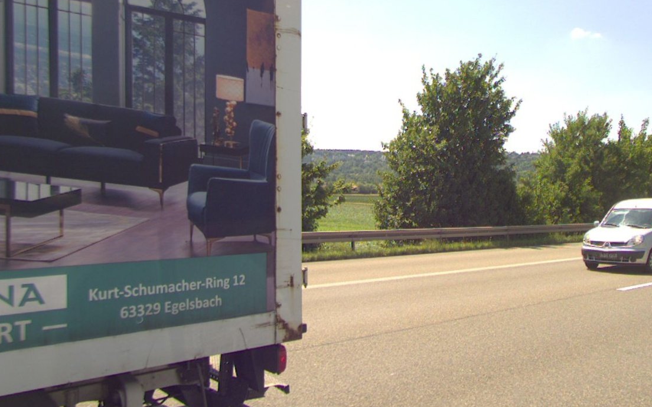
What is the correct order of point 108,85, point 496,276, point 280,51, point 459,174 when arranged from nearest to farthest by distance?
point 108,85, point 280,51, point 496,276, point 459,174

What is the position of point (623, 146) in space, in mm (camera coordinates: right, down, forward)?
(17886, -3272, 34482)

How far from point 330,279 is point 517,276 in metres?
4.04

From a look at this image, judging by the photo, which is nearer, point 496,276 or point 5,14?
point 5,14

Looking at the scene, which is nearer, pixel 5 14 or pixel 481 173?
pixel 5 14

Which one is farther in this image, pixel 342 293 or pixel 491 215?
pixel 491 215

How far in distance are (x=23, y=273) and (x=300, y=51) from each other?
1685mm

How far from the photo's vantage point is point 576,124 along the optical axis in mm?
35757

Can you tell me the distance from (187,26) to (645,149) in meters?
38.0

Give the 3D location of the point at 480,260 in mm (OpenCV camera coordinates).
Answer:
(4248, 1505, 15897)

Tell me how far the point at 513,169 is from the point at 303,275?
1630cm

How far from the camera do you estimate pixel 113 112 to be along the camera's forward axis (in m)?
2.48

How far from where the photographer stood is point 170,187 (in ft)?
8.75

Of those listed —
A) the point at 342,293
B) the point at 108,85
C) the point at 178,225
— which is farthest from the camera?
the point at 342,293

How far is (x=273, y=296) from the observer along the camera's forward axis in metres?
9.55

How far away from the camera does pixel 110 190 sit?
8.11ft

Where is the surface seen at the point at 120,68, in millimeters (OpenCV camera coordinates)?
(-863, -547, 2503)

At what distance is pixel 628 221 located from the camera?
51.1 feet

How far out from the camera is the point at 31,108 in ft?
7.54

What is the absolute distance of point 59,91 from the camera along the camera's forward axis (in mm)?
2364

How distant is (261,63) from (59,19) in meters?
0.95

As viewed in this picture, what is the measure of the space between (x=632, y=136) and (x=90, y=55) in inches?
1524

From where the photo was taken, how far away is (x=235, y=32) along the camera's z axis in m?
2.86
